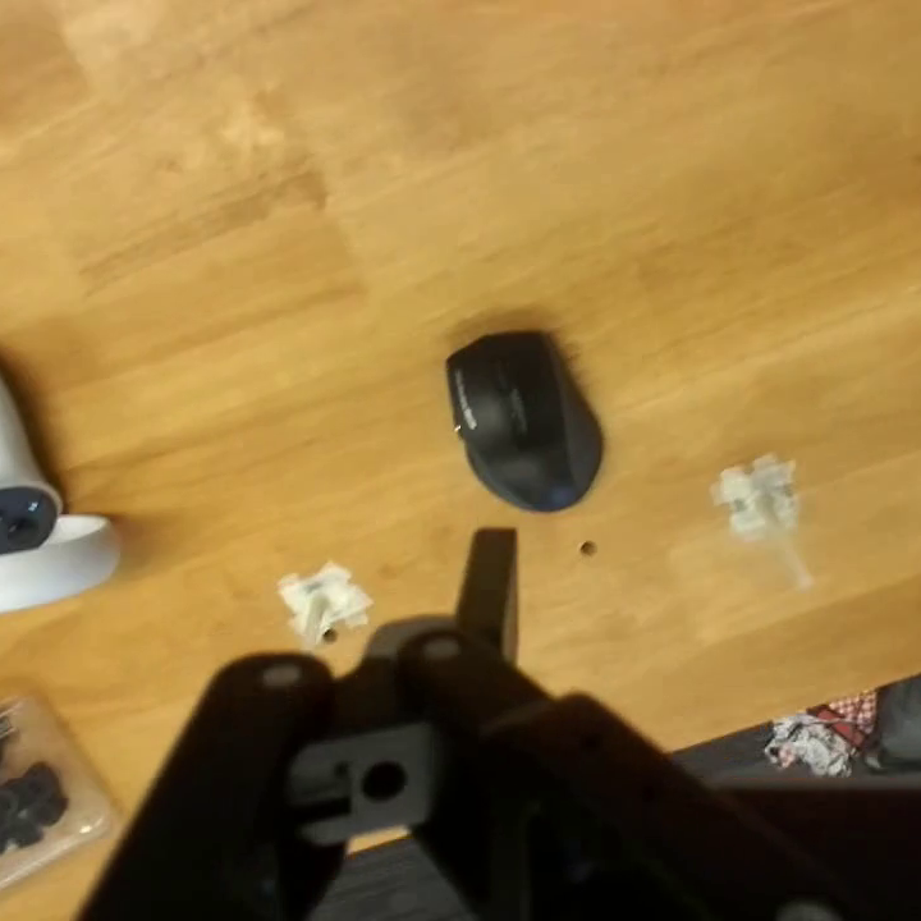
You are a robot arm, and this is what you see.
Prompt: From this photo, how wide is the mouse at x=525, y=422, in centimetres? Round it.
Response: 7 centimetres

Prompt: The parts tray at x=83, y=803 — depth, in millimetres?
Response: 569 millimetres

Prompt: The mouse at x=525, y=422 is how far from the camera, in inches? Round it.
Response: 18 inches

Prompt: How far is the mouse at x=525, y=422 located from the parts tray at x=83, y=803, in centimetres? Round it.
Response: 37 centimetres

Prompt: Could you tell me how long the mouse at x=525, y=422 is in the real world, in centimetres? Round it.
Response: 10 centimetres

